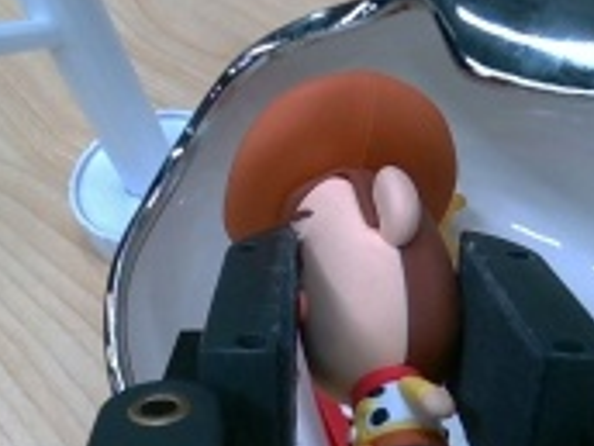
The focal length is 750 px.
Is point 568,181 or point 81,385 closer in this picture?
point 568,181

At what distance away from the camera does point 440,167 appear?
127 millimetres

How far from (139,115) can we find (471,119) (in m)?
0.10

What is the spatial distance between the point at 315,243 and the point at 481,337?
0.092 ft

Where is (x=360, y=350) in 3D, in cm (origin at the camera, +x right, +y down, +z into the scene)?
(0.8, 1.6, 9.5)

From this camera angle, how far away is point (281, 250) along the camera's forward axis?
0.10 meters

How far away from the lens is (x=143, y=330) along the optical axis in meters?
0.14

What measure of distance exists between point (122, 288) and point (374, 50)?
0.218 ft

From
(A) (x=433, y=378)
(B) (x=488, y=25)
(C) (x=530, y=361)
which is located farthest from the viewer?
(B) (x=488, y=25)

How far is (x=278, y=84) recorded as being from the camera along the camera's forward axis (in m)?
0.15

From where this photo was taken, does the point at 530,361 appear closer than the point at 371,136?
Yes

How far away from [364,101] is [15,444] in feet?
0.54

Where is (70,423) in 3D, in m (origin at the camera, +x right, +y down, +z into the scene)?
(-0.068, 0.061, 0.225)

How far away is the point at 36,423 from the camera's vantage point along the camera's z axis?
0.747ft

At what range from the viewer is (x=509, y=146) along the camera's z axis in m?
0.17

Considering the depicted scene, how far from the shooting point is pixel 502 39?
0.386 feet

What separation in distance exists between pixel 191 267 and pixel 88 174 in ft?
0.39

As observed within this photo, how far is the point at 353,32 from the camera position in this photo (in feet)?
0.47

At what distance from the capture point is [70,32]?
7.85 inches

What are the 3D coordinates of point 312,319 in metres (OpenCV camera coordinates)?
(0.002, 0.013, 0.100)

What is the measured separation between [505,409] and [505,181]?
103mm

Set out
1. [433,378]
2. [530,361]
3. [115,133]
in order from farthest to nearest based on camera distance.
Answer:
[115,133]
[433,378]
[530,361]
